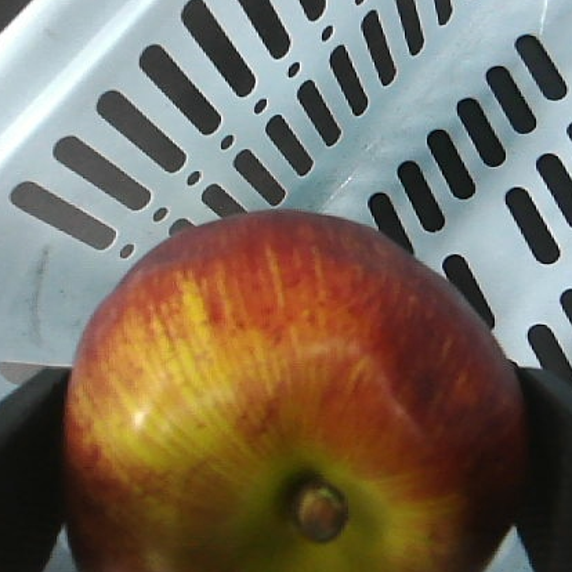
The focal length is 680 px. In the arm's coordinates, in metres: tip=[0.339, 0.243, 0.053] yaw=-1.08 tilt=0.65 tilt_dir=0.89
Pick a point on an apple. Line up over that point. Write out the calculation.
Apple: at (293, 339)
Going straight down, the gripper lands at: (291, 431)
Offset right in the picture: about 0.009 m
Offset up in the picture: about 0.012 m
Picture right, in the arm's axes = (cos(yaw), sin(yaw)) = (cos(-1.08), sin(-1.08)) = (0.471, -0.882)
Picture up, in the arm's axes = (-sin(yaw), cos(yaw)) = (0.882, 0.471)
Move = offset right * picture right + offset up * picture up = 0.009 * (0.471, -0.882) + 0.012 * (0.882, 0.471) = (0.015, -0.002) m
Target = tip + move = (0.339, 0.243) + (0.015, -0.002) = (0.354, 0.241) m
Distance to move = sqrt(0.015^2 + (-0.002)^2) = 0.015 m
Already lined up (within 0.02 m)? 0.015 < 0.02, so yes
